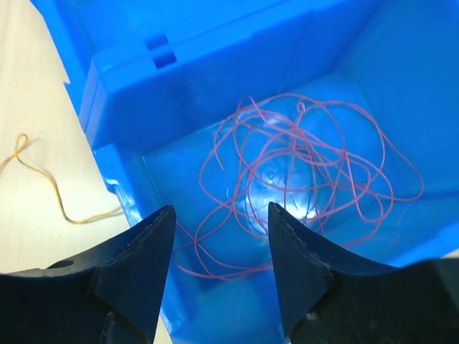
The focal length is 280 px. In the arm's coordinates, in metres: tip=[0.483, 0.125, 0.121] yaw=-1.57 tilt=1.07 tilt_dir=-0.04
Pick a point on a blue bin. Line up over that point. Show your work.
Blue bin: at (160, 69)
Spot straight below the gripper: (218, 217)
Offset right in the picture: about -0.030 m
Offset up in the picture: about 0.069 m
Picture right, in the arm's axes = (cos(yaw), sin(yaw)) = (cos(-1.57), sin(-1.57)) = (0.001, -1.000)
Picture up, in the arm's axes = (-sin(yaw), cos(yaw)) = (1.000, 0.001)
Move = offset right * picture right + offset up * picture up = -0.030 * (0.001, -1.000) + 0.069 * (1.000, 0.001) = (0.069, 0.030) m
Goal = tip + move = (0.483, 0.125) + (0.069, 0.030) = (0.552, 0.155) m
Distance to move = sqrt(0.069^2 + 0.030^2) = 0.075 m
Lined up already (within 0.02 m)? 0.075 >= 0.02, so no
